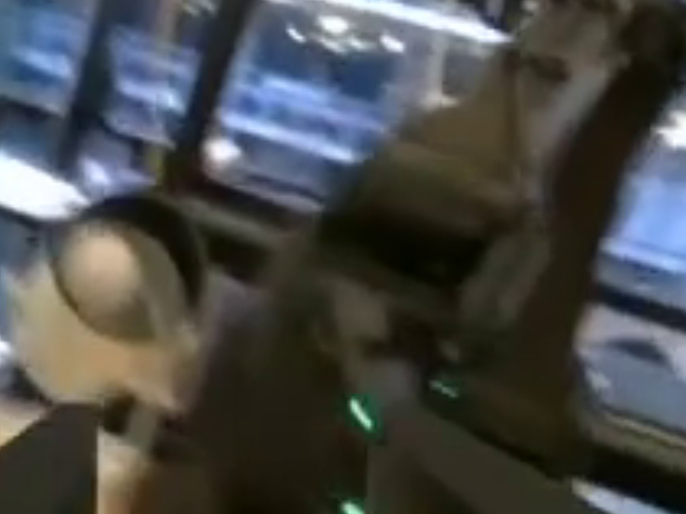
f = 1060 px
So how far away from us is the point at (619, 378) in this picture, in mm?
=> 1339 millimetres
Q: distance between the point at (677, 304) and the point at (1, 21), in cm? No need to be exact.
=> 229 centimetres
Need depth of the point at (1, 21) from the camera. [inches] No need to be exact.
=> 135 inches
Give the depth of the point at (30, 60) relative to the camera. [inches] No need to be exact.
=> 135 inches
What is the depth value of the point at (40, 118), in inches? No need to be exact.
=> 135 inches
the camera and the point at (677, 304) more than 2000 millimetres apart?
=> yep
